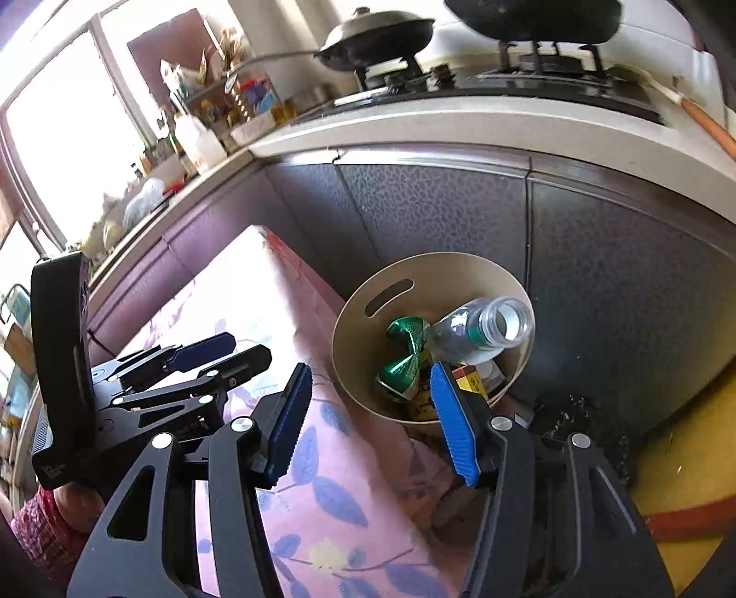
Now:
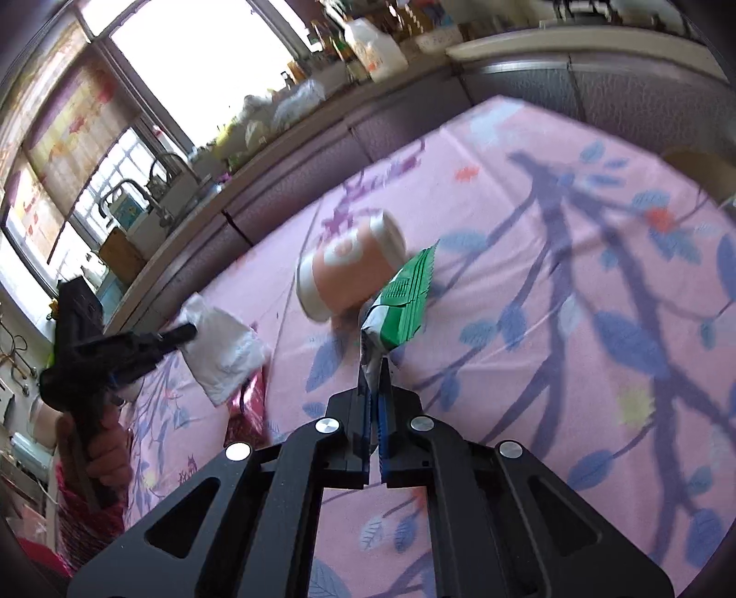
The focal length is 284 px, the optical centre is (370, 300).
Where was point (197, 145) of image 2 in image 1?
[68, 242]
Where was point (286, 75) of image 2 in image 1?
[136, 167]
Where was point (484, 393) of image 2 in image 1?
hidden
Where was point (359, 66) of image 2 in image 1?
[188, 161]
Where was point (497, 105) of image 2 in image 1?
[246, 238]
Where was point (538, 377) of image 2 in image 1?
hidden
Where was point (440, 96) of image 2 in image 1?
[245, 194]
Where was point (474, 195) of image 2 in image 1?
hidden
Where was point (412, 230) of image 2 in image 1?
hidden
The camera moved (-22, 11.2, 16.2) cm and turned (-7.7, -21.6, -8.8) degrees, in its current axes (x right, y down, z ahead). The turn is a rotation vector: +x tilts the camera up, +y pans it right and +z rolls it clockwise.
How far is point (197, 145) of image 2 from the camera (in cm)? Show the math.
Match in image 1: (68, 242)
Lens distortion: too large to triangulate
Estimated depth ≈ 97.8 cm
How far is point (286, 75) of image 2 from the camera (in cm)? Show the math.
Match in image 1: (136, 167)
Lens distortion: too large to triangulate
Estimated depth ≈ 89.5 cm
